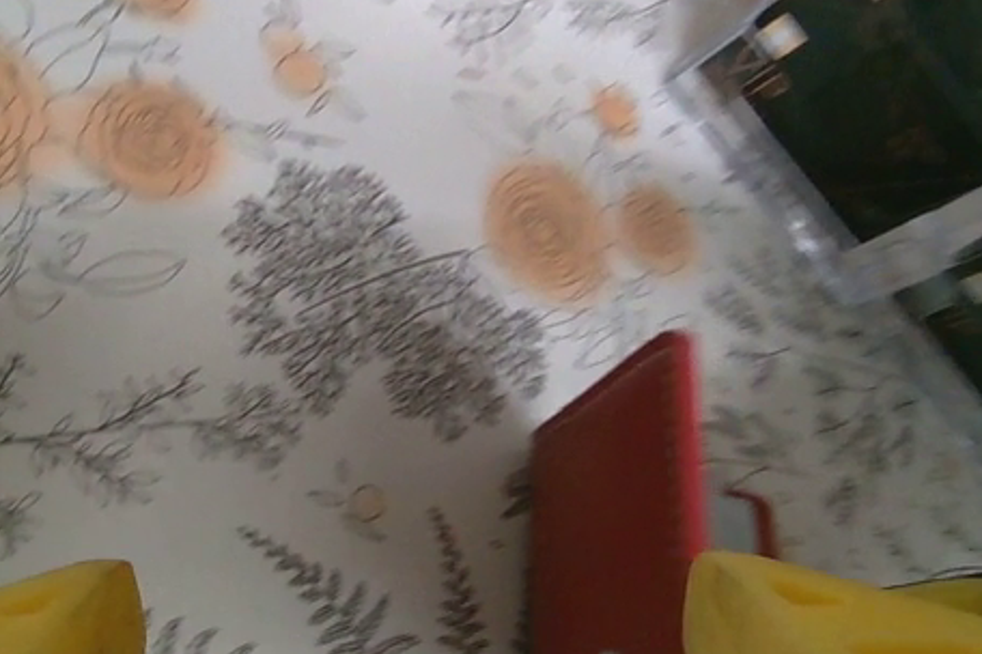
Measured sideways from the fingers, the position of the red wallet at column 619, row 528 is 3.5 cm to the right.
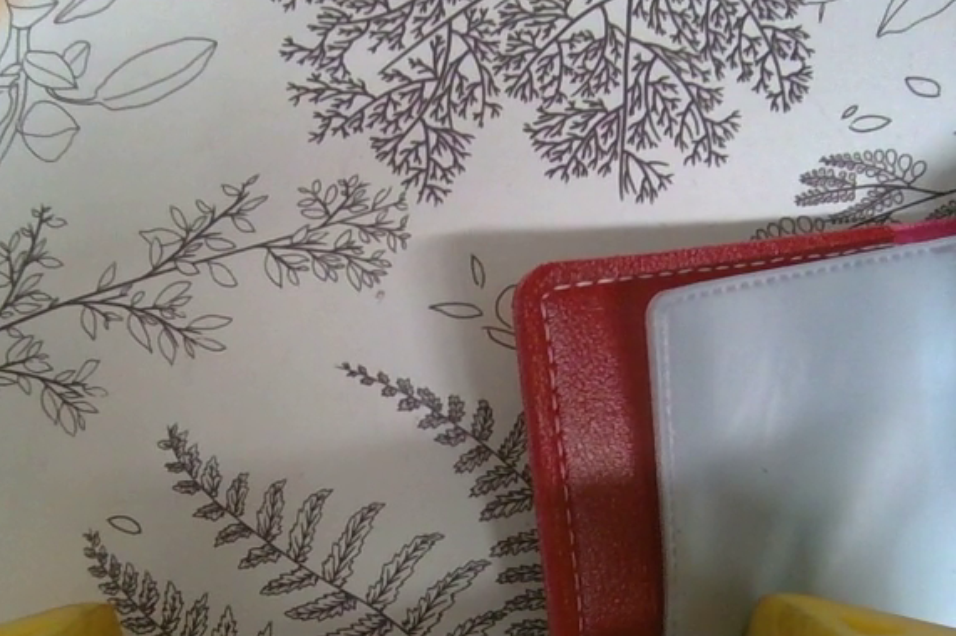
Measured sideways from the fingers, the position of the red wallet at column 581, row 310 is 1.9 cm to the right.
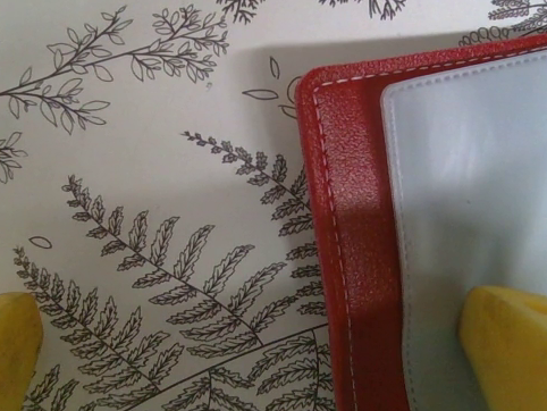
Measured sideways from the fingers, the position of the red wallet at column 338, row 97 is 1.7 cm to the right.
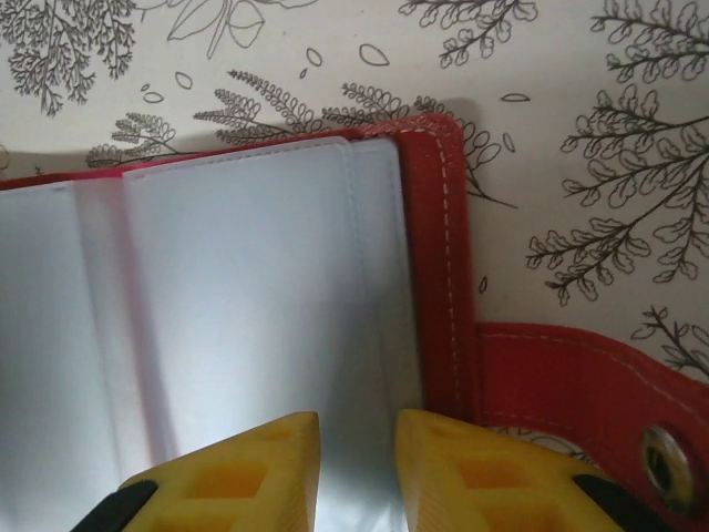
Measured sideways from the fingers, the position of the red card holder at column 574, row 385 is 4.0 cm to the right.
